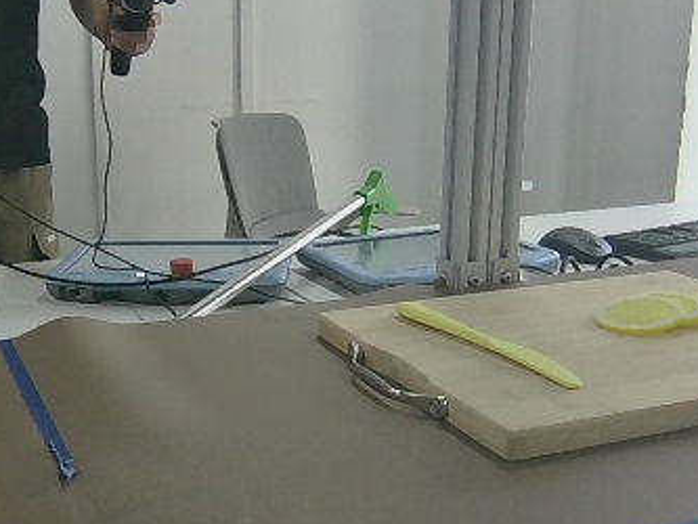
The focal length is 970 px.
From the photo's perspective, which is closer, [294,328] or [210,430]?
[210,430]

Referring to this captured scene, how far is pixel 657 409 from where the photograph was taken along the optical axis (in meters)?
0.546

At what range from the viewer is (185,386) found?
1.982 ft

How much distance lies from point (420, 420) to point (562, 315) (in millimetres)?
195

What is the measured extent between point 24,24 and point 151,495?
132.8 cm

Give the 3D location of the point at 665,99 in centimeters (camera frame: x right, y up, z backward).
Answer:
(81.6, 42.1, -262.6)

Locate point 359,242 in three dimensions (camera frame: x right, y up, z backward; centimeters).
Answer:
(1.4, 2.8, -137.3)

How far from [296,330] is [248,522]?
0.296 m

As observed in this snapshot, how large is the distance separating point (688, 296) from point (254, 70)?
2.144 meters

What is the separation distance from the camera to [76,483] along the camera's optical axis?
0.471m

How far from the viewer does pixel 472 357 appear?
617mm

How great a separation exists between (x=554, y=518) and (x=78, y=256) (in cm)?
92.8

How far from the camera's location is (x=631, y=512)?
462 millimetres

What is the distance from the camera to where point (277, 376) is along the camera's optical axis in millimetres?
625

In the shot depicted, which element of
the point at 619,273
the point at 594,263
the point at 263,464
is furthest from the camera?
the point at 594,263

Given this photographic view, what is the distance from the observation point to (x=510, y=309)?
0.722 meters

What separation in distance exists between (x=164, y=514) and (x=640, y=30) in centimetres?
248.8

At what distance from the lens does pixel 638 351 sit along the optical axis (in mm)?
639

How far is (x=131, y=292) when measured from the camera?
3.754ft

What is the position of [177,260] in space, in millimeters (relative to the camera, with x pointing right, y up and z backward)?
(-205, 1, -1153)

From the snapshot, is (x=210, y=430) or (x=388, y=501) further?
(x=210, y=430)

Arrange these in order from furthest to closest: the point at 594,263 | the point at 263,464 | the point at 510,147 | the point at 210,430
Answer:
the point at 594,263
the point at 510,147
the point at 210,430
the point at 263,464

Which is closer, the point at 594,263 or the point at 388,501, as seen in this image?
the point at 388,501
